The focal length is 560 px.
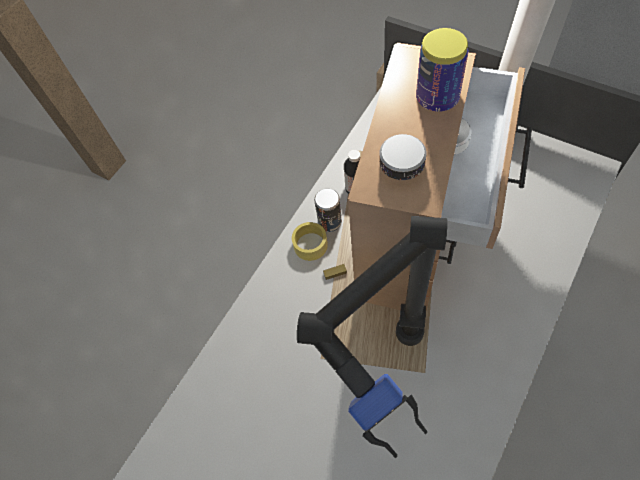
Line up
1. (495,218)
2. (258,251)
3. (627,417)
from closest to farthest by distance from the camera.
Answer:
(495,218), (627,417), (258,251)

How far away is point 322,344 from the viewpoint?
2.960ft

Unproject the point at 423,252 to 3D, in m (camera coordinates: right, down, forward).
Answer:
(0.166, 0.020, 0.895)

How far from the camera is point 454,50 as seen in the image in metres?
0.983

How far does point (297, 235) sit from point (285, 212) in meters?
1.159

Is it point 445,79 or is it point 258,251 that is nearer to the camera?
point 445,79

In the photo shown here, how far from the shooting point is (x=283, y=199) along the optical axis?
2.684 meters

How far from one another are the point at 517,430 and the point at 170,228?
68.57 inches

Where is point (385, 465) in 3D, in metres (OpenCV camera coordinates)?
(0.145, 0.498, 1.230)

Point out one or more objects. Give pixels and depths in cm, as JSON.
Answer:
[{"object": "can", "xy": [328, 209], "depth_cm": 142.2}]

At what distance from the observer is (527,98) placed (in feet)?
5.072

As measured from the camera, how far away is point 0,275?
8.571ft

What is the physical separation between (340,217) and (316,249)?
0.382 feet

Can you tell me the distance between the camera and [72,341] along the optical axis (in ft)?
7.944

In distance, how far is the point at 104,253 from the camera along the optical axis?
2.623m

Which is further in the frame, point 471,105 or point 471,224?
point 471,105

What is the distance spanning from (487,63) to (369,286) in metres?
0.920

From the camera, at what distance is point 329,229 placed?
151.0cm
